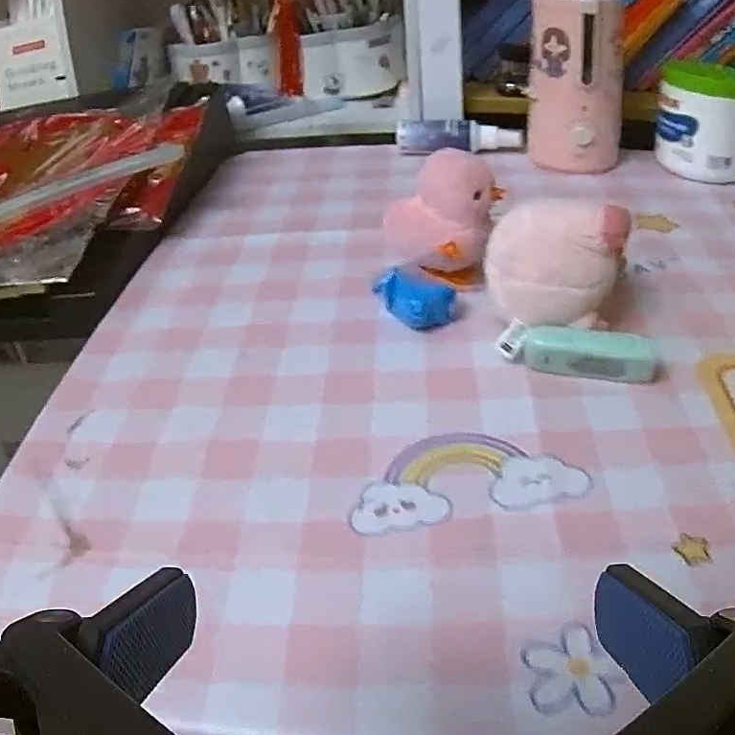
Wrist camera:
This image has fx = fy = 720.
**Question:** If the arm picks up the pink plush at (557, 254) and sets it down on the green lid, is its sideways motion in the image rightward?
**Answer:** yes

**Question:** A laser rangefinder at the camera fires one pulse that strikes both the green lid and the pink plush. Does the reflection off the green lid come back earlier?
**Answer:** no

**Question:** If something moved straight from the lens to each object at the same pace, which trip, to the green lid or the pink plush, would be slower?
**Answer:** the green lid

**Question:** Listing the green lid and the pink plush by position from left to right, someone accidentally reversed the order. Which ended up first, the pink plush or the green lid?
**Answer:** the green lid

